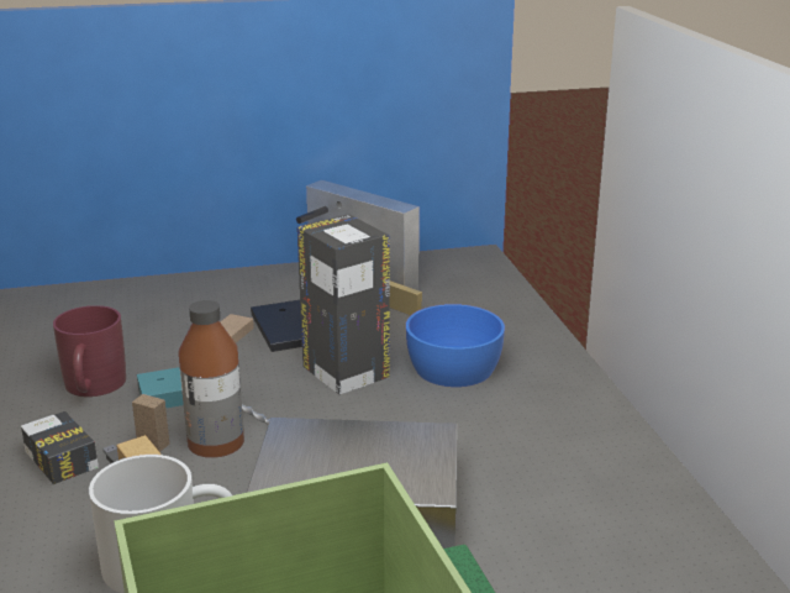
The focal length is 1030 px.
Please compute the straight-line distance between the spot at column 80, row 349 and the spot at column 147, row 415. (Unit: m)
0.13 meters
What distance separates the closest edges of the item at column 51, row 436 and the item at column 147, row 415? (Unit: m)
0.05 meters
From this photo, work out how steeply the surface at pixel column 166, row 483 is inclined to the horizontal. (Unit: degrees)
90°
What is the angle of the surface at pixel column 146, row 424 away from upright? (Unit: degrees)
0°
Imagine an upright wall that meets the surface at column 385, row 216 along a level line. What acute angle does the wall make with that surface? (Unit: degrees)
0°
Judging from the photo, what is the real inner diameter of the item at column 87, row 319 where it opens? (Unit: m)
0.07 meters
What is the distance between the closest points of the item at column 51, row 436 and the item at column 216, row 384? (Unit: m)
0.09 meters
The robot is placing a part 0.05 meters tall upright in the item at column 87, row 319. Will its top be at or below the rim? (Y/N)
Y
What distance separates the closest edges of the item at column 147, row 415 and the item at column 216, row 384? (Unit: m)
0.02 meters
